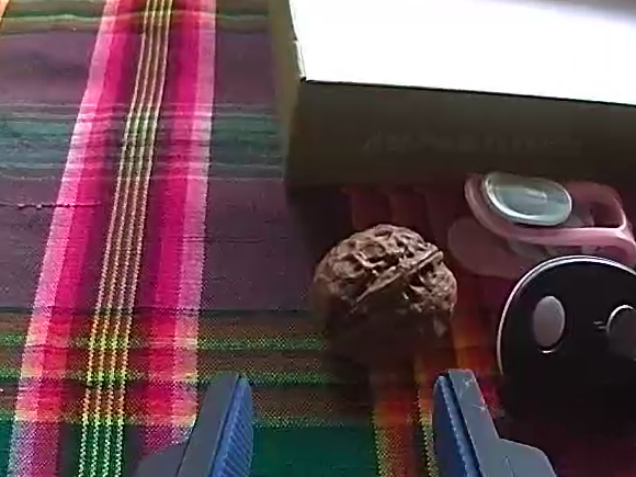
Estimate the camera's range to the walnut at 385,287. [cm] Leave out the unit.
13.1
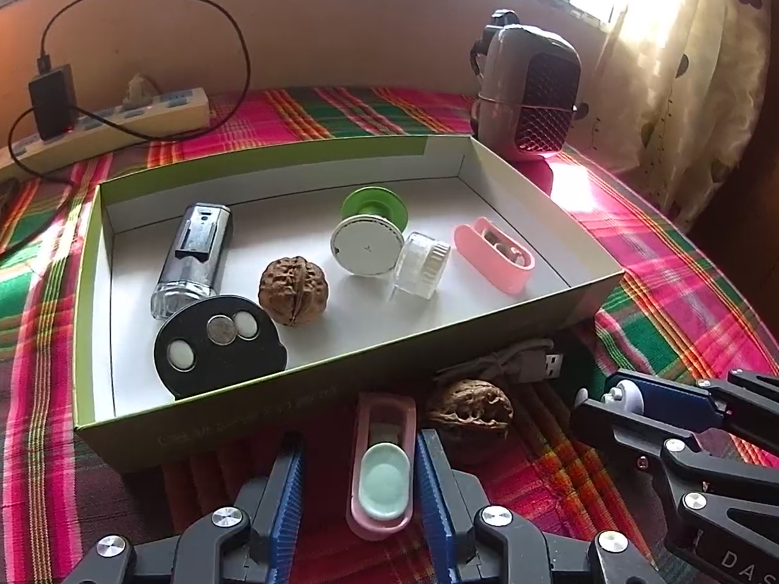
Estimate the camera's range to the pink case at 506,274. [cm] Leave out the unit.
18.6
